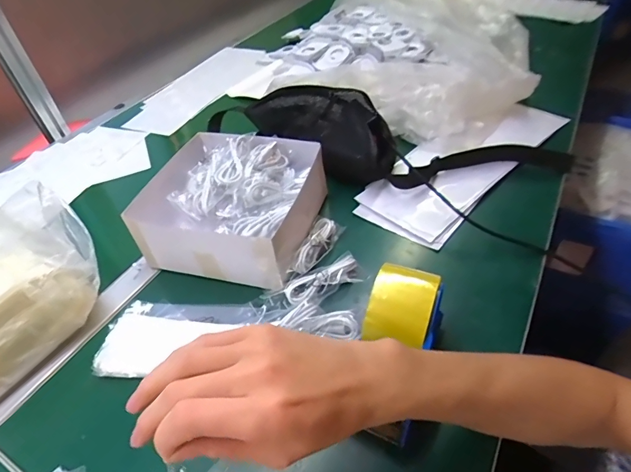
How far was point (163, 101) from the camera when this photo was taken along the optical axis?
94.2 centimetres

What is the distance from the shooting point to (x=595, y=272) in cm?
105.5

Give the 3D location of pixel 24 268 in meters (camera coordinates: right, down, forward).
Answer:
(-0.305, 0.034, 0.424)

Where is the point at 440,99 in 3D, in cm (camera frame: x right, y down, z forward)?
(20.9, -22.7, 67.5)

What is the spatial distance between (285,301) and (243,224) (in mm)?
114

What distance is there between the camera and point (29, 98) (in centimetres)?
79.5

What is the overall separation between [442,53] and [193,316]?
715mm

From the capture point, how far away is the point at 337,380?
24.1cm

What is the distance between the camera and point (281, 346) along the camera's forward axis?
0.24 metres

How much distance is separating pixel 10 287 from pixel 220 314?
0.712 ft

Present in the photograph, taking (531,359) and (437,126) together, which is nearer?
(531,359)

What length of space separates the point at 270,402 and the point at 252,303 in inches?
11.39

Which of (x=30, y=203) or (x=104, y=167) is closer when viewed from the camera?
(x=30, y=203)

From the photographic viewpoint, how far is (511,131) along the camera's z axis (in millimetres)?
731

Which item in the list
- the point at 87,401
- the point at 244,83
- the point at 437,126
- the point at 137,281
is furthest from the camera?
the point at 244,83

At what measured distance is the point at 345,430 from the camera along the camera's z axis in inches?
9.45

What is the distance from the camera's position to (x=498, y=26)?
1001mm

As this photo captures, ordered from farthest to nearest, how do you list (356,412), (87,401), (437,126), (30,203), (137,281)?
(437,126)
(137,281)
(30,203)
(87,401)
(356,412)

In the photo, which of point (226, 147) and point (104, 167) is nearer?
point (226, 147)

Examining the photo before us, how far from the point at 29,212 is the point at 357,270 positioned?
0.39 m

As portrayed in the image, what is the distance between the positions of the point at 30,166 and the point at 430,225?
728mm

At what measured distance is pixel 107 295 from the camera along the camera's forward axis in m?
0.54

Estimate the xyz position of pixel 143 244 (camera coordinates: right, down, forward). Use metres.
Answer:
(-0.222, 0.011, 0.521)
